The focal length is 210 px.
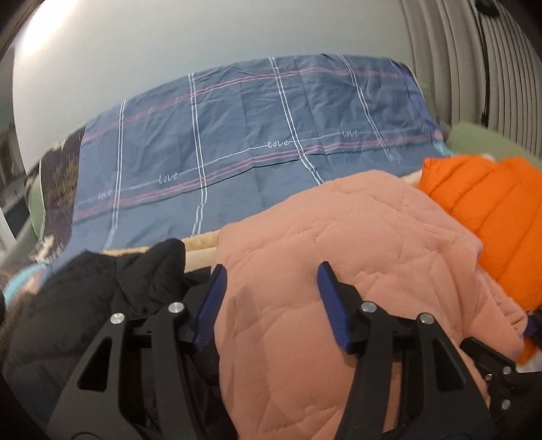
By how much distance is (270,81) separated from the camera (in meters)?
0.633

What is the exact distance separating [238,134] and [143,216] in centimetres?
39.4

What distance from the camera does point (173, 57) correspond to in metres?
0.629

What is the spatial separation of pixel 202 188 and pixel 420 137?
0.831 metres

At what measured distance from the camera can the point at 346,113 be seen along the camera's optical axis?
0.645 metres

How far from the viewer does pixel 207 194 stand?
0.581m

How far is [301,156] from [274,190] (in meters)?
0.146

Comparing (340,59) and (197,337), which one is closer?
(197,337)

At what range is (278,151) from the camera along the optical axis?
1.992 feet

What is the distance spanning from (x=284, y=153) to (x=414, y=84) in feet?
2.521

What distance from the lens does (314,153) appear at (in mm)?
607

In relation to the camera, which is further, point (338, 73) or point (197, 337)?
point (338, 73)

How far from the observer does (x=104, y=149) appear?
1.901 feet

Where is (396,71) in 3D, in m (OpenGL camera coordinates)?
(0.582, 0.660, -0.656)

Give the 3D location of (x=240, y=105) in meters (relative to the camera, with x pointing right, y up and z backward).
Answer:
(-0.100, 0.364, -0.626)

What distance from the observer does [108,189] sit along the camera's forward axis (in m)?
0.563

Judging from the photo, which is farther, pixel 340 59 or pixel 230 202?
pixel 340 59
